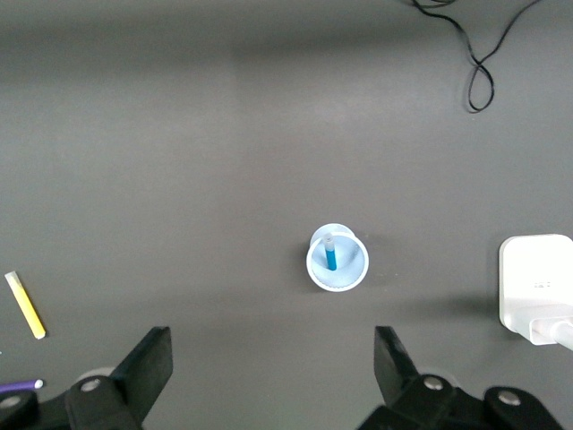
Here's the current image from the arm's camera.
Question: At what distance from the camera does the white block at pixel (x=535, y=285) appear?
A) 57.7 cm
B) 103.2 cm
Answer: A)

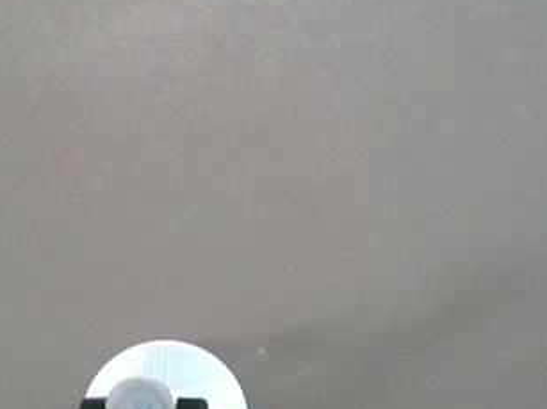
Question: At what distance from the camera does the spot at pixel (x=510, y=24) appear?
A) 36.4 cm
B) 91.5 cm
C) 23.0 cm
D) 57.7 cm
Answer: A)

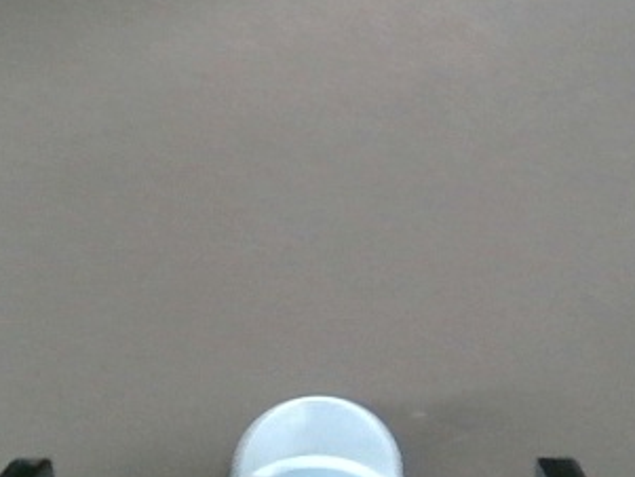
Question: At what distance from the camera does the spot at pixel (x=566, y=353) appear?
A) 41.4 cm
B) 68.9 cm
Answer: A)

